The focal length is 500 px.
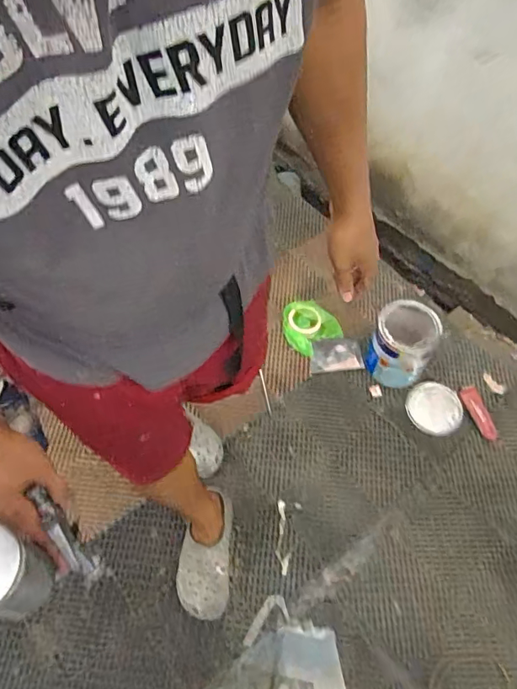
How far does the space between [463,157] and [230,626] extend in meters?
1.33

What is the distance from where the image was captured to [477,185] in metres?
1.37

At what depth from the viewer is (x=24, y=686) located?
3.513 ft

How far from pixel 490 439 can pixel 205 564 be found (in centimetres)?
83.3

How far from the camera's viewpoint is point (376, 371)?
1.48 metres

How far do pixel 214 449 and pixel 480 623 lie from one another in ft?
2.46

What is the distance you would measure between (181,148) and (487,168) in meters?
1.25

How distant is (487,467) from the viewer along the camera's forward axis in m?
1.36

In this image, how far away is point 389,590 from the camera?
120.5cm

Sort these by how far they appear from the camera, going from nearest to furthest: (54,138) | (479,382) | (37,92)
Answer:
(37,92)
(54,138)
(479,382)

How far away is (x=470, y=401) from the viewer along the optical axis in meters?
1.42

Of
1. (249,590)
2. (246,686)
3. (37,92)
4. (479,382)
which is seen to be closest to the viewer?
(37,92)

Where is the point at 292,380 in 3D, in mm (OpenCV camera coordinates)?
(101, 106, 1482)

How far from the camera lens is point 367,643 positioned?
1.14 m

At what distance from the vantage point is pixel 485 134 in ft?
4.25

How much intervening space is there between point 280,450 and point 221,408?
20.4 centimetres

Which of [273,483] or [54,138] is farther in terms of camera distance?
[273,483]

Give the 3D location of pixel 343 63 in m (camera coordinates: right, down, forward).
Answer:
(0.081, -0.267, 0.478)

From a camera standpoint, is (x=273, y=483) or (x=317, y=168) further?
(x=273, y=483)

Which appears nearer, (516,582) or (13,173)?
(13,173)

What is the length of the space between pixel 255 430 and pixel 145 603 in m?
0.50

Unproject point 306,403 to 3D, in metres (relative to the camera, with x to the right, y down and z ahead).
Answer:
(0.137, 0.171, 1.445)

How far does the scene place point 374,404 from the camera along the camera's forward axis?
56.97 inches
